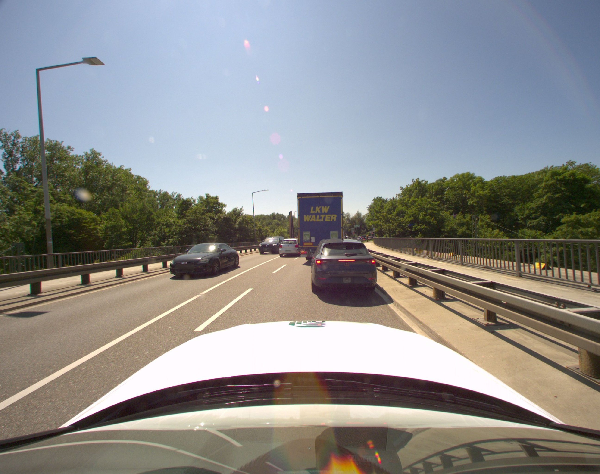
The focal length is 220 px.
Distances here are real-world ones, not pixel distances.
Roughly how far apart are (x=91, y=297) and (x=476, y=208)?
237ft

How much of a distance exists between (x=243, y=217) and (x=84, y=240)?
82.3 ft

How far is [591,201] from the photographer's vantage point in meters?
44.1

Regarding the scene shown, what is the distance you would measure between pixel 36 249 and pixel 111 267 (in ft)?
134

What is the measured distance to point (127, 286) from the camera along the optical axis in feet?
24.8

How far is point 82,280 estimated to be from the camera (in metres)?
8.37

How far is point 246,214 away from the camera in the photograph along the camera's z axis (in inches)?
1376

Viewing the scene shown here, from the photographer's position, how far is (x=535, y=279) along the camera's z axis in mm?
5508

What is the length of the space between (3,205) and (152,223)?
15.7 meters

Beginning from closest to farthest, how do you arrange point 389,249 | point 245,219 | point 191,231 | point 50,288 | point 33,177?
point 50,288
point 389,249
point 191,231
point 245,219
point 33,177

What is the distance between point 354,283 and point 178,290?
5.12 metres

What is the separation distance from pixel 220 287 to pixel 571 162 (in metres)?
86.3

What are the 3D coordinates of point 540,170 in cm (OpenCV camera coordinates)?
(6271, -1701, 5958)

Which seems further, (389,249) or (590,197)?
(590,197)

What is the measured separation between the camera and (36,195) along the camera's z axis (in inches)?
1187

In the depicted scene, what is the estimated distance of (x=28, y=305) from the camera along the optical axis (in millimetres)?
5346

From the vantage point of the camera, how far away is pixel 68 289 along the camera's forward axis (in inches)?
268

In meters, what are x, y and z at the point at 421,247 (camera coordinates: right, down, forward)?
(6.14, 0.64, 11.79)

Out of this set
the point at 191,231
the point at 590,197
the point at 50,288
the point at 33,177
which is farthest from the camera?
the point at 590,197

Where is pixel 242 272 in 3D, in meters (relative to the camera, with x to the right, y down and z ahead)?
(-2.78, 1.61, 10.05)

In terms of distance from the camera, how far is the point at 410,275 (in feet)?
17.8

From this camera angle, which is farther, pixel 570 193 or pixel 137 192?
pixel 137 192

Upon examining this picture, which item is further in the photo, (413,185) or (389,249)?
(413,185)
